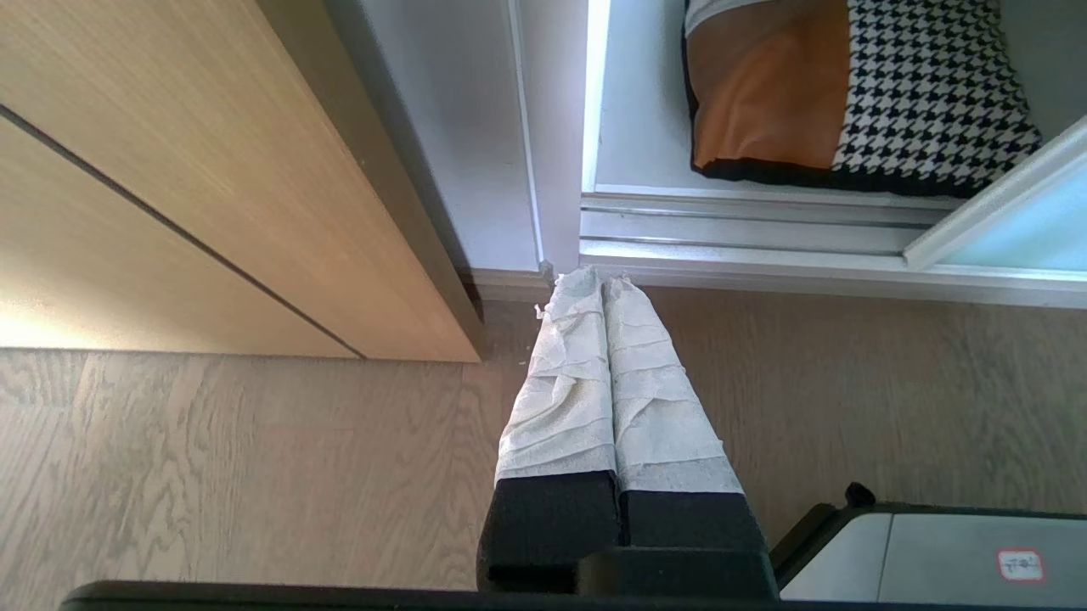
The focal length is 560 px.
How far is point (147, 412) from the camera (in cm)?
70.1
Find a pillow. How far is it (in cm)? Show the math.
Pixel: (854, 94)
Opposite edges: (689, 98), (1025, 98)
Size in pixels = 1025 - 689 = 336 px
Real size ≈ 37.3 cm
Distance from the camera = focal length * real size / size in pixels = 560 * 37.3 / 336 = 62.2 cm
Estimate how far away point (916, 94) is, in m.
0.612
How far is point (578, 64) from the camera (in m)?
0.375
